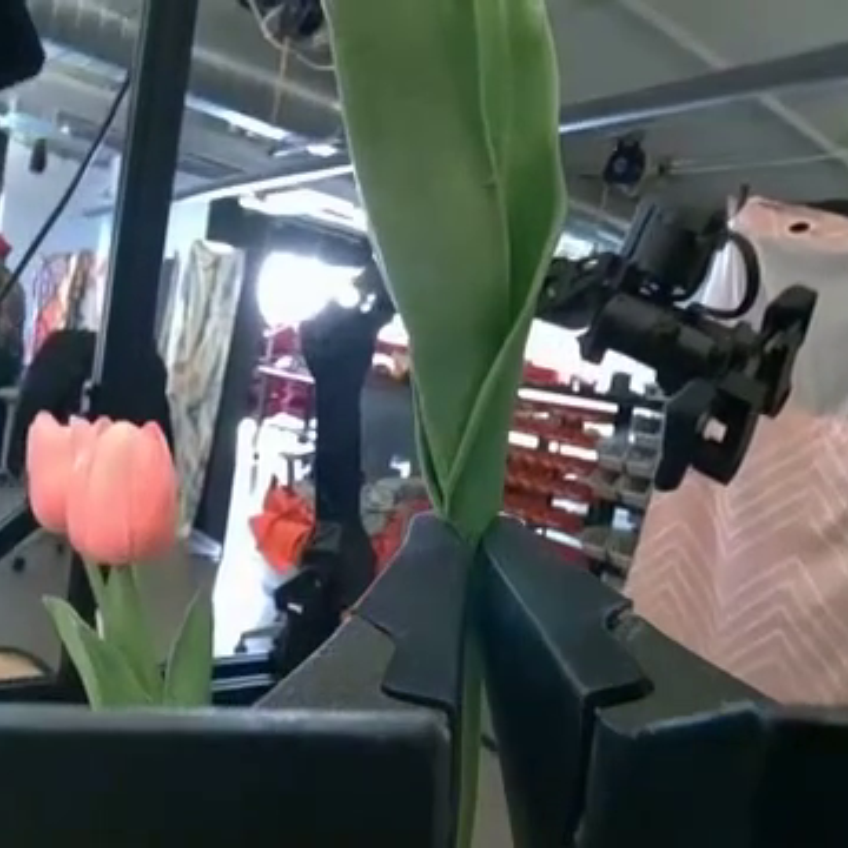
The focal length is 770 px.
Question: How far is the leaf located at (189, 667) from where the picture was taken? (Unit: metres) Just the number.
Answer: 0.241

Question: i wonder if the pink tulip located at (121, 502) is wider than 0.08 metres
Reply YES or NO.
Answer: NO

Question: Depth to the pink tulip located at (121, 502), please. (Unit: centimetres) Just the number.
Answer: 24.3

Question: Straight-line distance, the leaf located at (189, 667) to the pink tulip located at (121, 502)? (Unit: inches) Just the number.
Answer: 2.2

